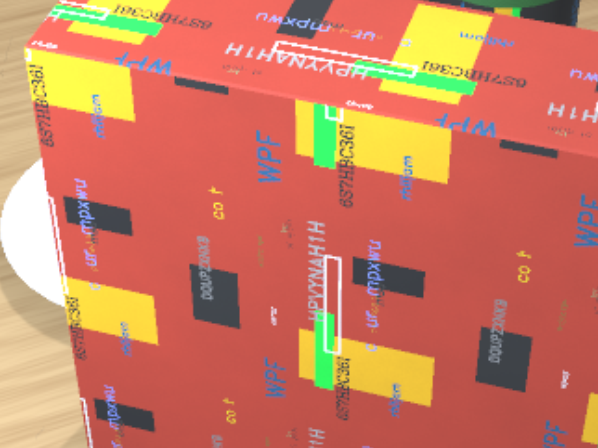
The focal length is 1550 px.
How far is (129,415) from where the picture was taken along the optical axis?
0.55m

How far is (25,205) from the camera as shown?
0.80 m

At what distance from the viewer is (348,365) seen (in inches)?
19.59

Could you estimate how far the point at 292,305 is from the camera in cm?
48.8

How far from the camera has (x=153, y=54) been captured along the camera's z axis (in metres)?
0.45

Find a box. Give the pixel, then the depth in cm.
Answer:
(376,309), 47.7 cm

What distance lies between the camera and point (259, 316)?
0.50m
